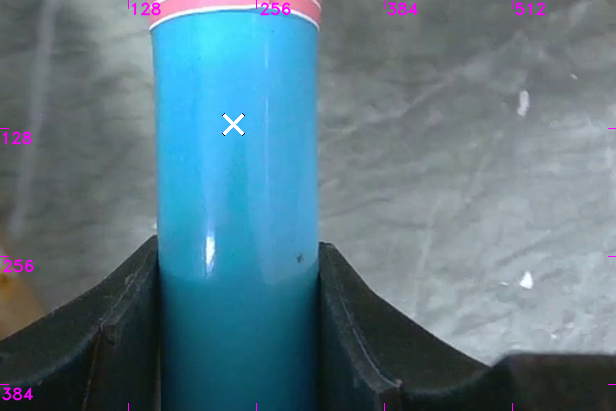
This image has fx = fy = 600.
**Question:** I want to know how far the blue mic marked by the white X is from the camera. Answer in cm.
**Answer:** 11.2

